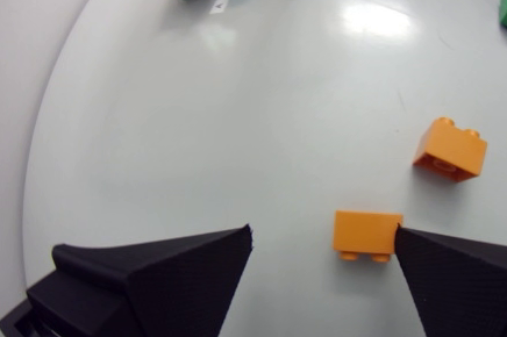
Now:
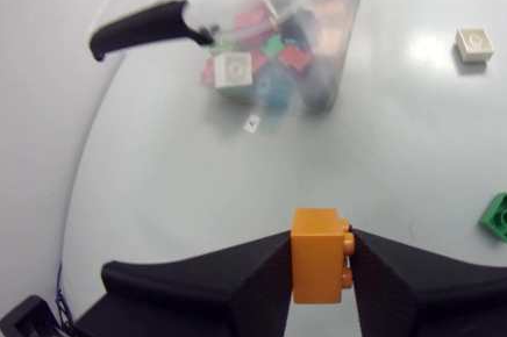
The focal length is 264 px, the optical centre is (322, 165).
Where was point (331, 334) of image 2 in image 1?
[410, 205]
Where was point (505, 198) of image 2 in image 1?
out of view
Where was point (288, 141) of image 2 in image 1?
[267, 1]
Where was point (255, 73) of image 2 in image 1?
out of view
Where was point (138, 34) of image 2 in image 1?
out of view
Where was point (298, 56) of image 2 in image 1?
out of view
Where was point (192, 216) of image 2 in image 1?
[155, 130]
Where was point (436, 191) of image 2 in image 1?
[445, 3]
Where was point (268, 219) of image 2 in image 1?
[261, 78]
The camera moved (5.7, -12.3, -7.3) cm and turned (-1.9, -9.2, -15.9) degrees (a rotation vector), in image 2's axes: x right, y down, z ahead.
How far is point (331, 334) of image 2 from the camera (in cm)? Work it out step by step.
In image 1: (410, 205)
Lens distortion: too large to triangulate
Depth ~ 21.0 cm
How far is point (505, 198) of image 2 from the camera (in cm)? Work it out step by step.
In image 1: out of view, so can't triangulate
Depth ~ 18.2 cm
